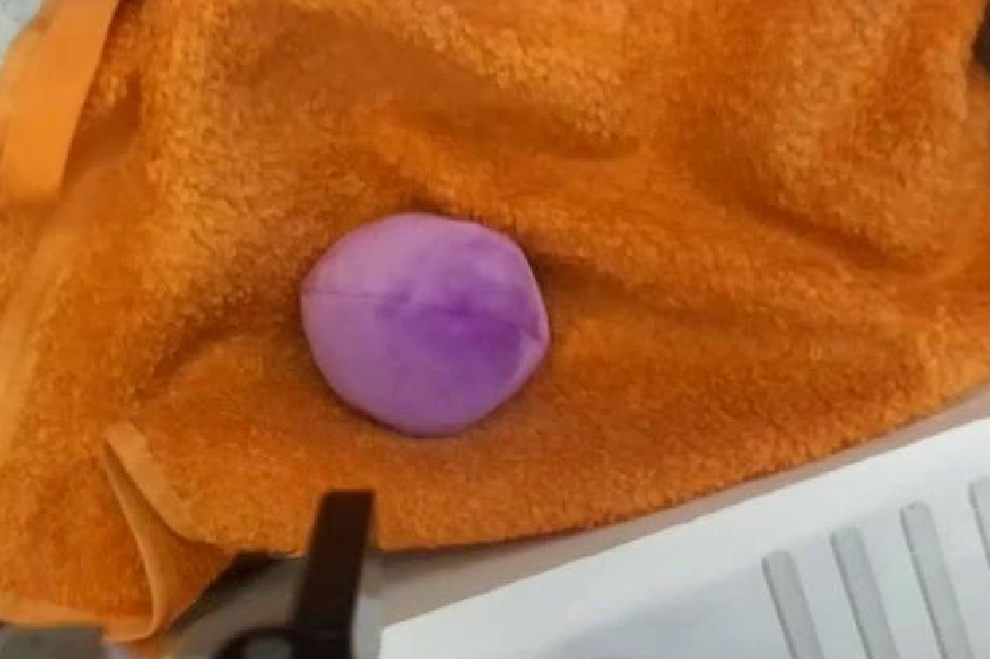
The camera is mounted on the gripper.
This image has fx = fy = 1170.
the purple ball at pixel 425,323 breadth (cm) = 6
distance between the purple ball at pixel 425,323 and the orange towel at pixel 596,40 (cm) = 8
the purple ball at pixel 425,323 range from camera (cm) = 30
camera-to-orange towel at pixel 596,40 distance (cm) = 28
